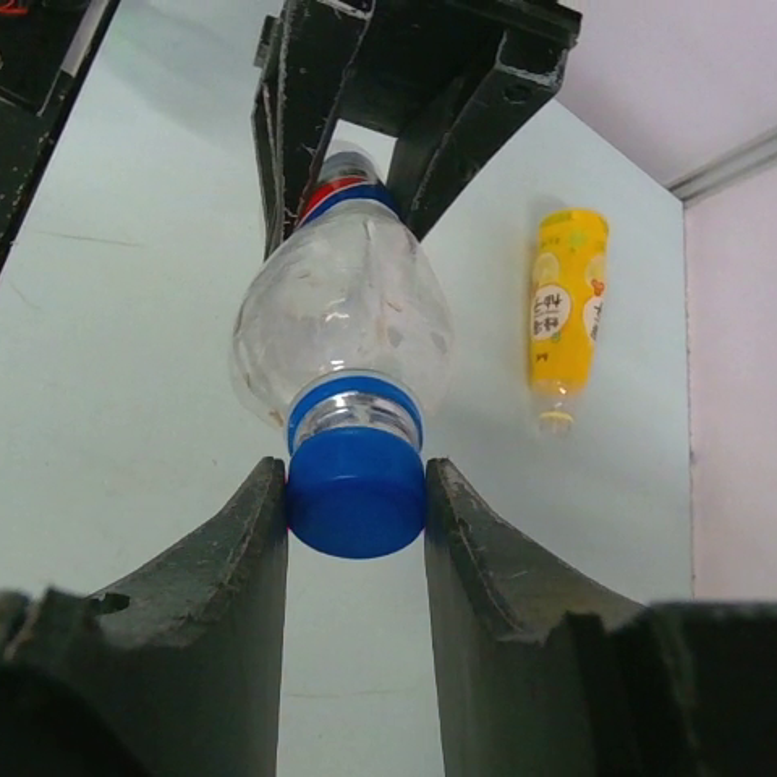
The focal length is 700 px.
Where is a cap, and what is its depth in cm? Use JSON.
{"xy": [356, 473], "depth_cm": 13.3}
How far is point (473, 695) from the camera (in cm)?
8.6
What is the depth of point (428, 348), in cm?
18.2
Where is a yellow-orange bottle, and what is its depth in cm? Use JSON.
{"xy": [570, 258], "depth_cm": 64.0}
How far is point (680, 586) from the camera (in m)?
0.718
